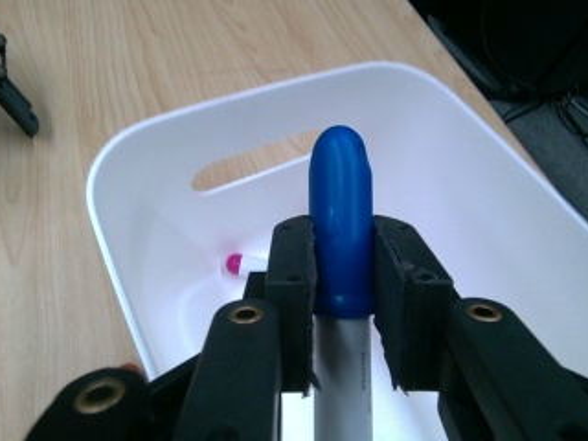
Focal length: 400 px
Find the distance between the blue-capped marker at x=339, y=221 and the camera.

About 10.0 centimetres.

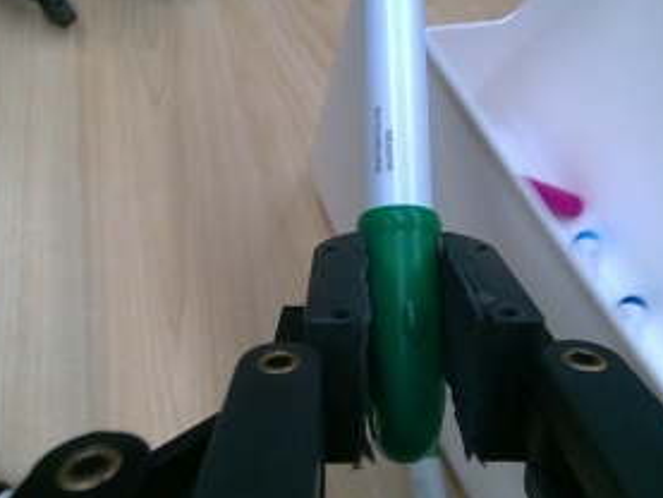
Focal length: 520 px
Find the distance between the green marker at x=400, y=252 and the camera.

About 9.7 centimetres.

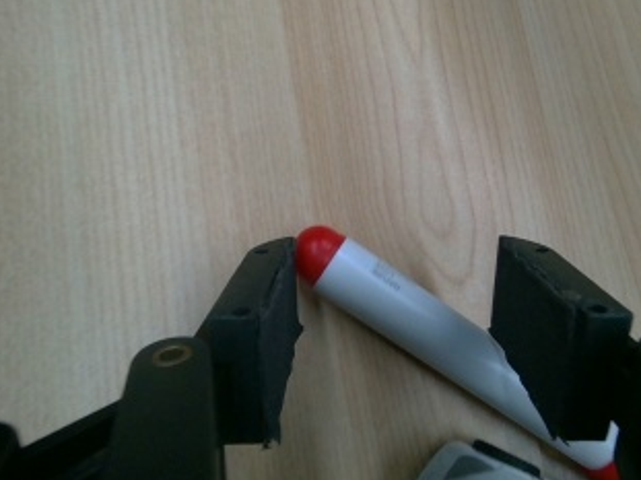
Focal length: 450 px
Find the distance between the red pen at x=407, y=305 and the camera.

About 10.5 centimetres.

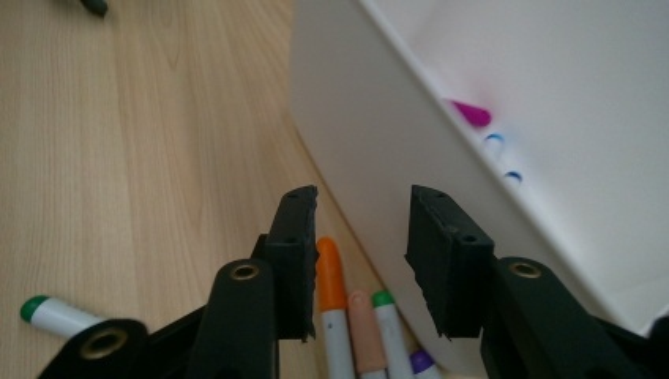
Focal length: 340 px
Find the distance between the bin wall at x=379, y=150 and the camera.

About 16.3 centimetres.

